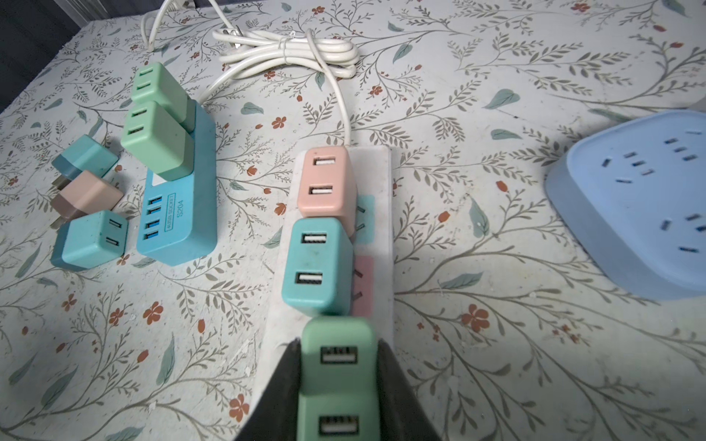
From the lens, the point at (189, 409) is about 17 cm away.
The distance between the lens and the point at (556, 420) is 13 cm.
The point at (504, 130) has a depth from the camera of 21 cm.
